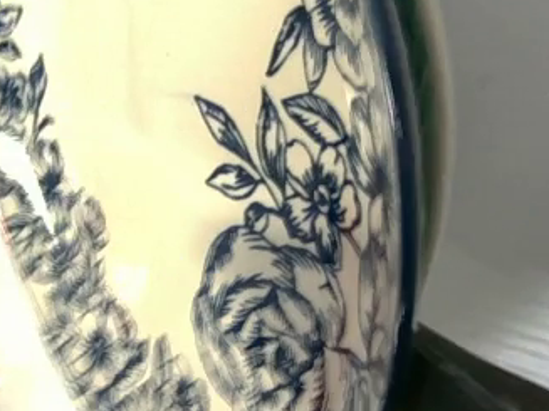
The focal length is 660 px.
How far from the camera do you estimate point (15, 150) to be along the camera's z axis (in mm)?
236

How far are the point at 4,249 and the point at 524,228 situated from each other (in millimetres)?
275

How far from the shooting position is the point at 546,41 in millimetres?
144

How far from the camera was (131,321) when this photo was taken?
21.7 cm

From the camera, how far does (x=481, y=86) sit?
155 millimetres

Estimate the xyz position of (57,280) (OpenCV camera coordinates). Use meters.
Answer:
(-0.081, 0.028, 0.239)

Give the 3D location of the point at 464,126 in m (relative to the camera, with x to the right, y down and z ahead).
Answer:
(0.044, -0.018, 0.160)

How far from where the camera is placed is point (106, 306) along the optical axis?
0.736ft

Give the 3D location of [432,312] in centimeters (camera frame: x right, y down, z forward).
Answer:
(4.1, 2.8, 17.9)

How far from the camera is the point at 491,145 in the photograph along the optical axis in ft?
0.516

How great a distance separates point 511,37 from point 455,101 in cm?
1.8

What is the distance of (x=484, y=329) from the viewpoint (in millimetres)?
170

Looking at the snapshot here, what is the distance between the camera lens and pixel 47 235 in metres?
0.238

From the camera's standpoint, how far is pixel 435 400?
0.104 metres
